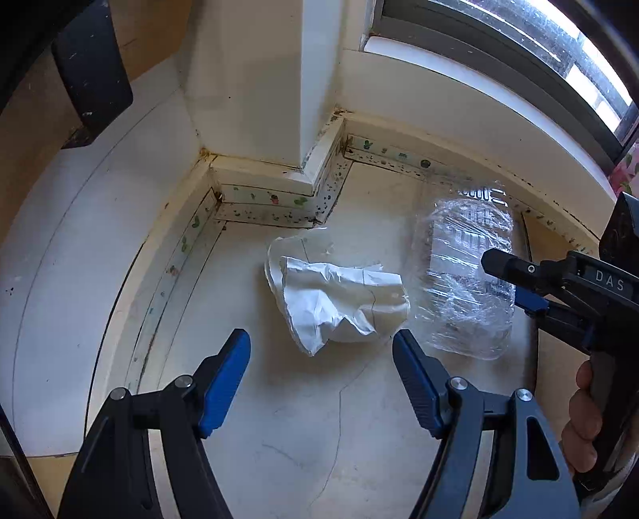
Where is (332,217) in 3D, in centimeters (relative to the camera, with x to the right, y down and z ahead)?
(1.3, -4.5, 20.6)

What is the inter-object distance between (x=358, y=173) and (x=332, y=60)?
0.383ft

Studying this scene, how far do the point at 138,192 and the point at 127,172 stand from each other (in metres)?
0.018

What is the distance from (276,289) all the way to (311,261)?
0.030 m

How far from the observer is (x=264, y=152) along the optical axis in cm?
16.6

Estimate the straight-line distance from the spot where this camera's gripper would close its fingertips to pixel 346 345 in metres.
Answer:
0.043

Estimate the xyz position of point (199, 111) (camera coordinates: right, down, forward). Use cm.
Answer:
(-8.6, -11.6, 13.7)

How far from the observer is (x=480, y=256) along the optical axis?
0.505 ft

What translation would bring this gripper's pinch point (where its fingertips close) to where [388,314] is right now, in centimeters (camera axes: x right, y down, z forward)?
(4.1, -1.0, 0.7)

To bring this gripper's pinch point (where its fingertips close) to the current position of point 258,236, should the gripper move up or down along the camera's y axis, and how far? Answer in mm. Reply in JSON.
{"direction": "up", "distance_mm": 63}

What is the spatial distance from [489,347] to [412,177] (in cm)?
18.2

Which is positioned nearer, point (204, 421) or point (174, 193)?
point (204, 421)

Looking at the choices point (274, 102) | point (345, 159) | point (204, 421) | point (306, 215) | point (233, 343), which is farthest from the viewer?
point (345, 159)

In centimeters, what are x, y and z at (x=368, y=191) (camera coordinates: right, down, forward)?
(4.8, -7.5, 22.1)

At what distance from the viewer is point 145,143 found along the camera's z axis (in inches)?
4.39

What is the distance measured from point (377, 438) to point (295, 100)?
0.225m

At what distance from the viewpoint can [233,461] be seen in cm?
12.5

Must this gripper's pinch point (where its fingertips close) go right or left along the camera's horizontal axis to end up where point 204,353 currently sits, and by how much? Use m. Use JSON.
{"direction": "left", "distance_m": 0.081}

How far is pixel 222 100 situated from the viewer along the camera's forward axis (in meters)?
0.126

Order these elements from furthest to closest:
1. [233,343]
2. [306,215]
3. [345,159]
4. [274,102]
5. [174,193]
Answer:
[345,159] → [306,215] → [174,193] → [274,102] → [233,343]

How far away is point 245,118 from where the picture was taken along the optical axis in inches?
5.49

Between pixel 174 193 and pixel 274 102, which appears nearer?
pixel 274 102

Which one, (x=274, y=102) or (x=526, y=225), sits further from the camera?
(x=526, y=225)

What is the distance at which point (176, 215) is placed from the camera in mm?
158

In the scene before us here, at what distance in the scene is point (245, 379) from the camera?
15.1 cm

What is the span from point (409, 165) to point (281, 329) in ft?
0.692

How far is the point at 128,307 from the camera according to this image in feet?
0.416
